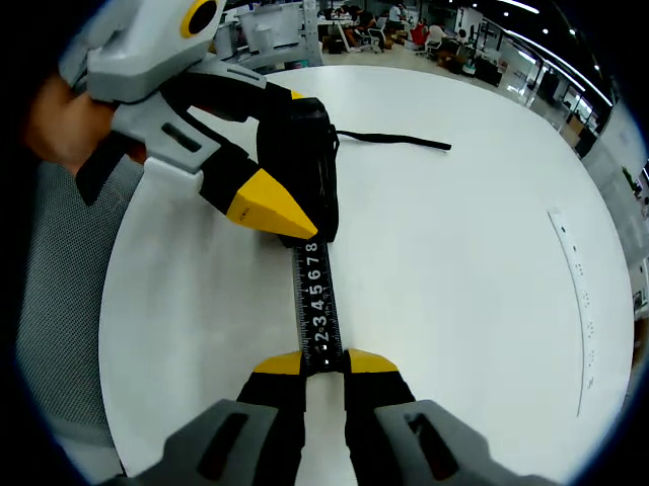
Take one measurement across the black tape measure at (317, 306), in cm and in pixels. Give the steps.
Physical span ~ 2.3 cm
Endpoints: (296, 309), (335, 305)
Apparent span = sqrt((335 - 296)**2 + (309 - 305)**2) = 39 px
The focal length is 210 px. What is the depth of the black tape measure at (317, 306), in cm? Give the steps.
Depth = focal length * physical span / apparent span = 210 * 2.3 / 39 = 12.4 cm
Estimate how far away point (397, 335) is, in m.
0.13
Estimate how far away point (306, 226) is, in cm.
11.5
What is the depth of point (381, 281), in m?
0.14
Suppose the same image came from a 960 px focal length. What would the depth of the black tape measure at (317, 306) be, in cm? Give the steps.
Depth = focal length * physical span / apparent span = 960 * 2.3 / 39 = 56.6 cm
